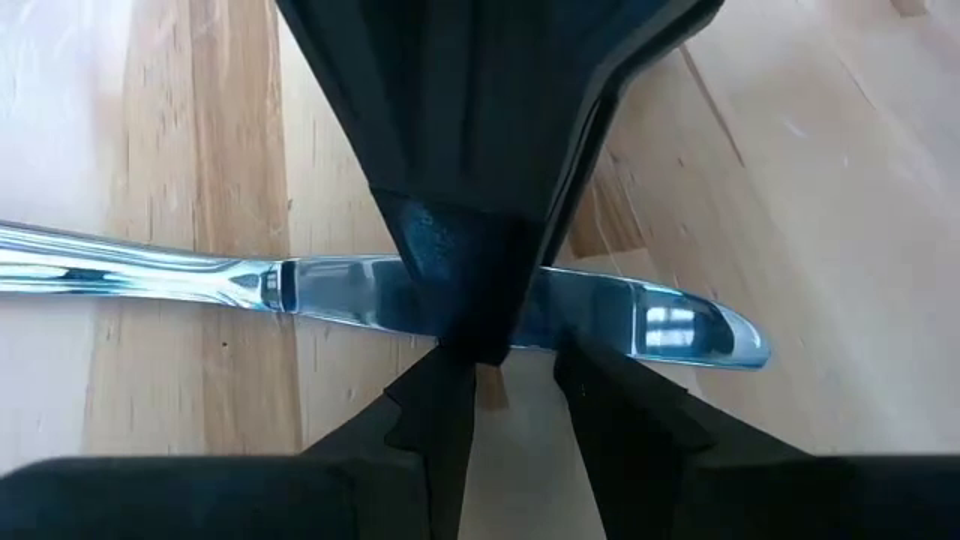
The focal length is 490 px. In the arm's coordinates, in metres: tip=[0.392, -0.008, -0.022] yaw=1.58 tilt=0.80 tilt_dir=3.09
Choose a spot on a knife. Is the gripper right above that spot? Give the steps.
Knife: at (602, 318)
Going straight down, the gripper lands at: (527, 355)
Error right in the picture ≈ 0.016 m
Error up in the picture ≈ 0.007 m
Picture right, in the arm's axes = (cos(yaw), sin(yaw)) = (cos(1.58), sin(1.58)) = (-0.009, 1.000)
Picture up, in the arm's axes = (-sin(yaw), cos(yaw)) = (-1.000, -0.009)
Move = error right * picture right + error up * picture up = 0.016 * (-0.009, 1.000) + 0.007 * (-1.000, -0.009) = (-0.007, 0.016) m
Target = tip + move = (0.392, -0.008) + (-0.007, 0.016) = (0.385, 0.008) m
Distance to move = sqrt((-0.007)^2 + 0.016^2) = 0.017 m
Lined up (within 0.02 m)? 0.017 < 0.02, so yes
